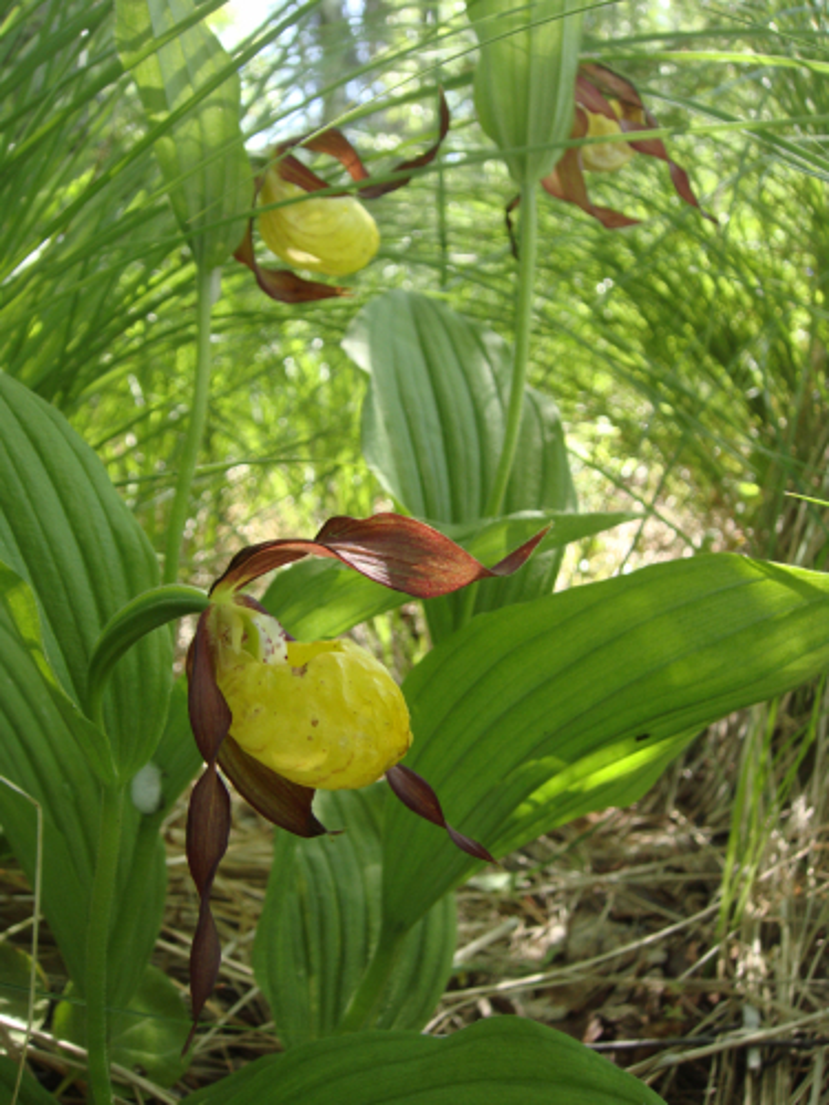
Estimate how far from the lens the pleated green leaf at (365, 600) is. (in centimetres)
Approx. 25cm

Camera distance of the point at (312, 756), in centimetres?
Approx. 21cm

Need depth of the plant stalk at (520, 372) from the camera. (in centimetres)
Approx. 29cm

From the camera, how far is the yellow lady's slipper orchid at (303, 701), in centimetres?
Approx. 21cm

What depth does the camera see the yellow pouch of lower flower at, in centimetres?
Approx. 21cm

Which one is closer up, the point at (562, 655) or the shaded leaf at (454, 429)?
The point at (562, 655)

